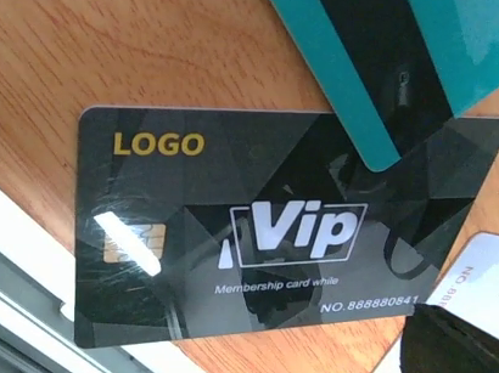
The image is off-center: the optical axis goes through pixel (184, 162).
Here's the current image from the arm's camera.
How far is the grey VIP card from the fingertips along the camera's axes (x forward, y left, z up)? Express x, y, z in mm as the signed offset from the fingertips to it. Answer: (-5, -7, 23)
